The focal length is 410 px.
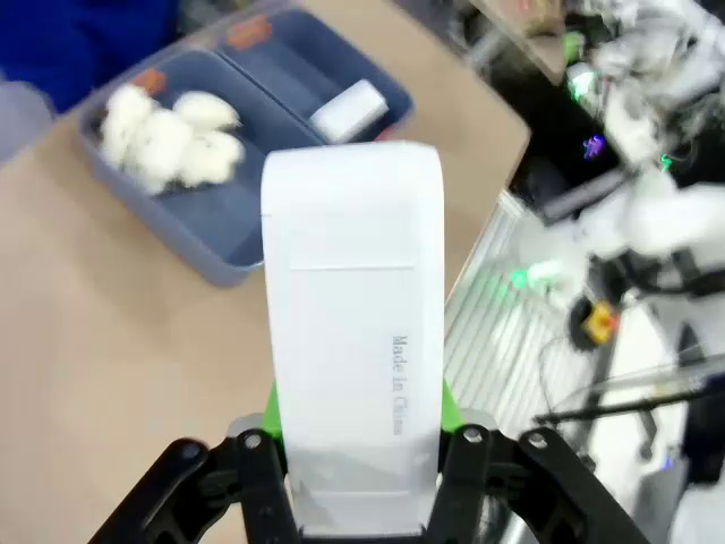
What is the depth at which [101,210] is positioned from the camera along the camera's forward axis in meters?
0.419

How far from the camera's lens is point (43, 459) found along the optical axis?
0.313 meters

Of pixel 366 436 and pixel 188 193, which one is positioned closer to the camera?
pixel 366 436

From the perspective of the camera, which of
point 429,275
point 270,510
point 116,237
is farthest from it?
point 116,237

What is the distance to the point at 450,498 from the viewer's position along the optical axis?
0.083 m

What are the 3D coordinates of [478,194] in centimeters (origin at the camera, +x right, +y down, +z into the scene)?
(20.8, -19.0, 75.3)

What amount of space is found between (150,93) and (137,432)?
1.408ft

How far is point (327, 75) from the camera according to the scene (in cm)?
63.8

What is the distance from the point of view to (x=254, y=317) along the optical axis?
482 mm

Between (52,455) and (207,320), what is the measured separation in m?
0.246

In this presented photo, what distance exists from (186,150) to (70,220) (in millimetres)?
169

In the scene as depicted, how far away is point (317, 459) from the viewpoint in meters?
0.112

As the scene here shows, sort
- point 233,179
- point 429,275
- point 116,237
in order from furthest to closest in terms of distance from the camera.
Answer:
point 233,179 → point 116,237 → point 429,275

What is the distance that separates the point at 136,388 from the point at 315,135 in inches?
14.97

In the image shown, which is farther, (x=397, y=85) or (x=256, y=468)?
(x=397, y=85)

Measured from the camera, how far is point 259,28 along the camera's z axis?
54.7 cm

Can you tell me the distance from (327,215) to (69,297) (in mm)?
435

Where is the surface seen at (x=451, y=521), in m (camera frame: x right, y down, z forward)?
(0.017, 0.048, 0.076)

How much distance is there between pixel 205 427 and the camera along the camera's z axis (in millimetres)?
416

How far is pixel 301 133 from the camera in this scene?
0.497 metres

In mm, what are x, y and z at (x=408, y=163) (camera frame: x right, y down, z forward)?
(9, -31, 94)

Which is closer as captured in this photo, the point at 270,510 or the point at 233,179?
the point at 270,510
